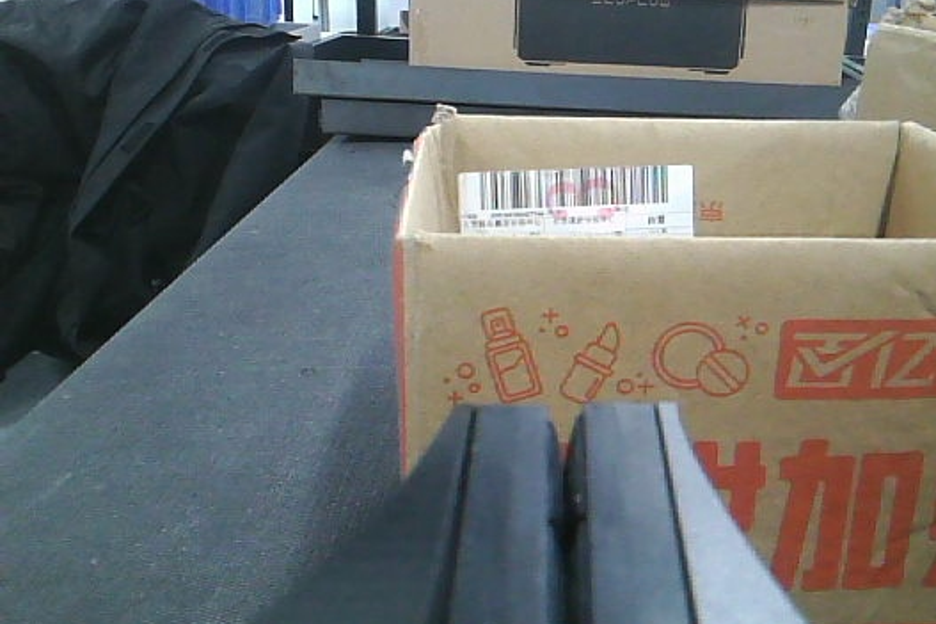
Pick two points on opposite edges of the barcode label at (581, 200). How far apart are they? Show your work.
True size ≈ 9.3 cm
Edges: (460, 200), (691, 200)
Apparent size = 691 - 460 = 231 px
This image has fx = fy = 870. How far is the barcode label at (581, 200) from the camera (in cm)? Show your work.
Depth = focal length * true size / apparent size = 870 * 9.3 / 231 = 35.0 cm
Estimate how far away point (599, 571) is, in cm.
7.3
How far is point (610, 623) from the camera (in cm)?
6.7
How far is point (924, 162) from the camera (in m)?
0.341
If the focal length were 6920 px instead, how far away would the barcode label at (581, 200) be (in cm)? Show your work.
Depth = focal length * true size / apparent size = 6920 * 9.3 / 231 = 278.6 cm
